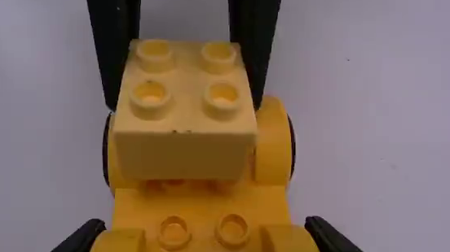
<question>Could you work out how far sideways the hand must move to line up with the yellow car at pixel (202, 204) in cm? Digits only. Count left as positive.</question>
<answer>0.2</answer>
